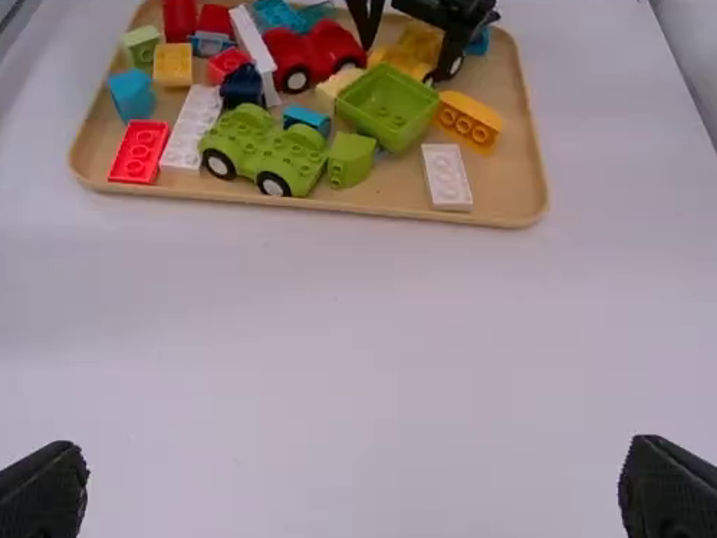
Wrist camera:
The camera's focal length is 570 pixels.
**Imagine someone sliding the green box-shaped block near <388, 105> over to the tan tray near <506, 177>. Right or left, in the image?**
Right.

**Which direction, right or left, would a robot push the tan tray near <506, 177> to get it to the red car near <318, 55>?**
Left.

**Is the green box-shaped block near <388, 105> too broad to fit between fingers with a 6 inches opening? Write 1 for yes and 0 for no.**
0

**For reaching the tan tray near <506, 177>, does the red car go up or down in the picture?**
Down.

